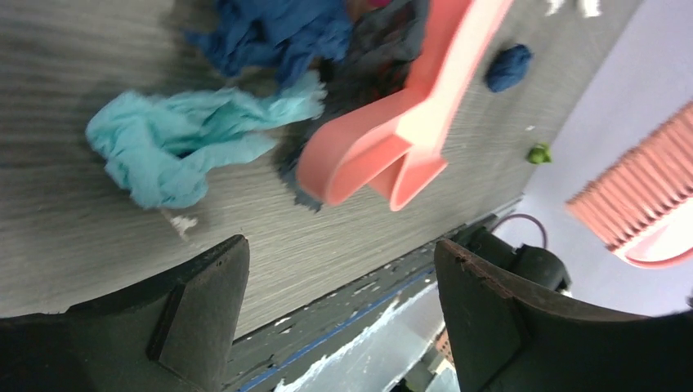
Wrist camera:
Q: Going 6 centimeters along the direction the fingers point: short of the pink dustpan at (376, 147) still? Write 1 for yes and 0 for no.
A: 0
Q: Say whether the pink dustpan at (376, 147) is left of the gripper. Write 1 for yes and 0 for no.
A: 0
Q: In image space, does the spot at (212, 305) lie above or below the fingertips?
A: below
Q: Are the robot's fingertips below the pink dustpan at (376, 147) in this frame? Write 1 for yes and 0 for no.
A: 1
